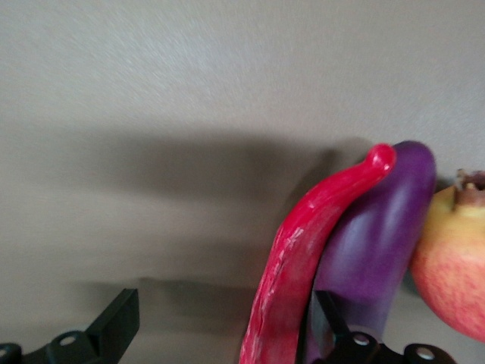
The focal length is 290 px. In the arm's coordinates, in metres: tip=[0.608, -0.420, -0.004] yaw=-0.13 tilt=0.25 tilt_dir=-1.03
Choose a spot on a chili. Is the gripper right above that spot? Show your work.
Chili: pixel (303, 258)
Going straight down, the gripper lands at: (225, 292)
Offset right in the image ≈ 0.036 m
Offset up in the image ≈ 0.032 m
Image right, in the arm's axes = (cos(yaw), sin(yaw)) = (cos(-0.13), sin(-0.13)) = (0.992, -0.130)
Image up, in the arm's axes = (-sin(yaw), cos(yaw)) = (0.130, 0.992)
Move = offset right · image right + offset up · image up = 0.036 · (0.992, -0.130) + 0.032 · (0.130, 0.992) = (0.040, 0.027) m
Target = tip + move = (0.608, -0.420) + (0.040, 0.027) = (0.648, -0.393) m
Distance to move = √(0.040² + 0.027²) = 0.048 m
Lined up (within 0.02 m)? 0.048 ≥ 0.02, so no
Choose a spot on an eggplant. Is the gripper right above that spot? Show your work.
Eggplant: pixel (379, 235)
Going straight down, the gripper lands at: (225, 292)
Offset right in the image ≈ 0.066 m
Offset up in the image ≈ 0.047 m
Image right, in the arm's axes = (cos(yaw), sin(yaw)) = (cos(-0.13), sin(-0.13)) = (0.992, -0.130)
Image up, in the arm's axes = (-sin(yaw), cos(yaw)) = (0.130, 0.992)
Move = offset right · image right + offset up · image up = 0.066 · (0.992, -0.130) + 0.047 · (0.130, 0.992) = (0.072, 0.038) m
Target = tip + move = (0.608, -0.420) + (0.072, 0.038) = (0.680, -0.382) m
Distance to move = √(0.072² + 0.038²) = 0.081 m
Lined up (within 0.02 m)? 0.081 ≥ 0.02, so no
